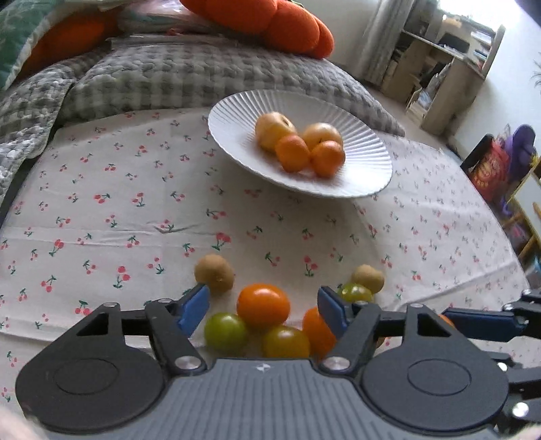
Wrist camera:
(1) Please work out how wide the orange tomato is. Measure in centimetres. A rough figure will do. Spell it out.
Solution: Three centimetres.
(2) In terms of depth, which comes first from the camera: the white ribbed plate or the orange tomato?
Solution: The orange tomato.
